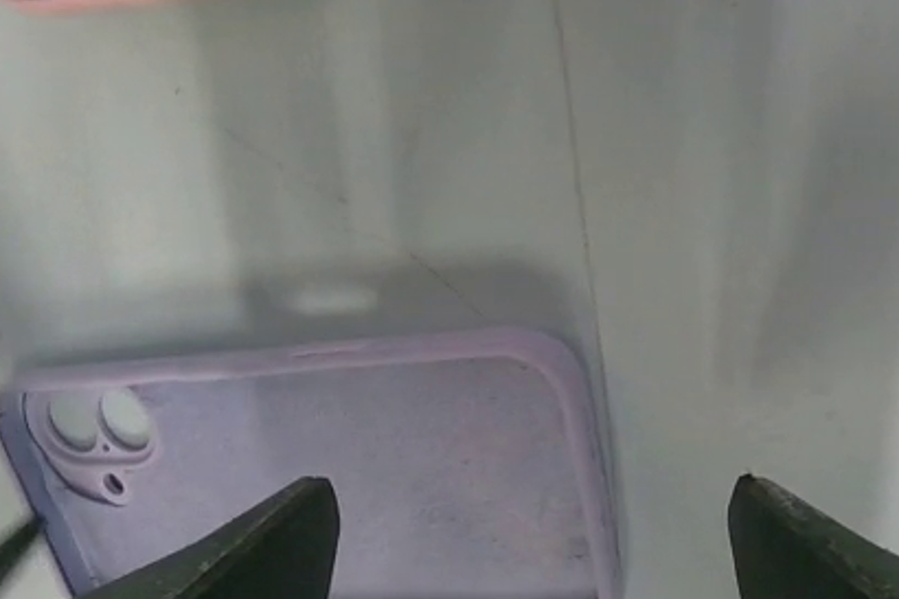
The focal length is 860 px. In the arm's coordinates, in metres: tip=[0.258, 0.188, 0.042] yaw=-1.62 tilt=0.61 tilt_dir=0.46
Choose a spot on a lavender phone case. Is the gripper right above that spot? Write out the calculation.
Lavender phone case: at (452, 442)
Spot straight below the gripper: (573, 439)
Offset right in the image ≈ -0.027 m
Offset up in the image ≈ -0.003 m
Image right, in the arm's axes = (cos(yaw), sin(yaw)) = (cos(-1.62), sin(-1.62)) = (-0.049, -0.999)
Image up, in the arm's axes = (-sin(yaw), cos(yaw)) = (0.999, -0.049)
Move = offset right * image right + offset up * image up = -0.027 * (-0.049, -0.999) + (-0.003) * (0.999, -0.049) = (-0.002, 0.027) m
Target = tip + move = (0.258, 0.188) + (-0.002, 0.027) = (0.256, 0.215) m
Length of the move = sqrt((-0.002)^2 + 0.027^2) = 0.027 m
Lined up (within 0.02 m)? 0.027 >= 0.02, so no
